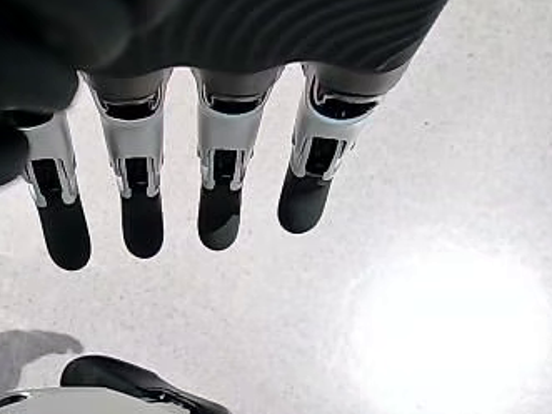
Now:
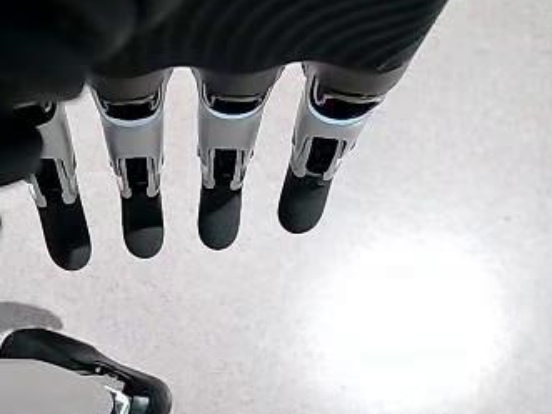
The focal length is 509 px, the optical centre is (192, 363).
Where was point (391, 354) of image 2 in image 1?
[470, 370]
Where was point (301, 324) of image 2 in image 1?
[371, 343]
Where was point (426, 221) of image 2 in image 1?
[499, 229]
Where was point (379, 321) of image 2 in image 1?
[455, 336]
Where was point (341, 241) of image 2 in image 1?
[409, 254]
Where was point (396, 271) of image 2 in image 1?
[470, 283]
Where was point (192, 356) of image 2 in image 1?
[258, 380]
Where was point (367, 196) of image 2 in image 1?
[435, 207]
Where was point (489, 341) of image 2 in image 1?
out of view
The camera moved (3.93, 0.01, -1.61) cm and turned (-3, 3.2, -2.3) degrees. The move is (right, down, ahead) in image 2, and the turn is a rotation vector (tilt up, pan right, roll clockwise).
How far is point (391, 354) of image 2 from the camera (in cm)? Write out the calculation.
Match in image 1: (470, 370)
Lens distortion: small
With the camera's turn undone = (470, 370) rotated by (3, -3.2, 2.3) degrees = (434, 354)
Parallax in x = 434 − 391 = 43 px
Pixels from centre = 434 − 192 = 242 px
Depth = (focal length × move right − pixels from centre × move ahead) / parallax = (509 × 3.93 − 242 × (-1.61)) / 43 = (2000.37 − (-389.62)) / 43 = 2389.99 / 43 = 55.6 cm
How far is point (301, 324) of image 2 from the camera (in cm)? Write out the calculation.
Match in image 1: (371, 343)
Lens distortion: small
With the camera's turn undone = (371, 343) rotated by (3, -3.2, 2.3) degrees = (341, 323)
Parallax in x = 341 − 301 = 40 px
Pixels from centre = 341 − 192 = 149 px
Depth = (focal length × move right − pixels from centre × move ahead) / parallax = (509 × 3.93 − 149 × (-1.61)) / 40 = (2000.37 − (-239.89)) / 40 = 2240.26 / 40 = 56.0 cm
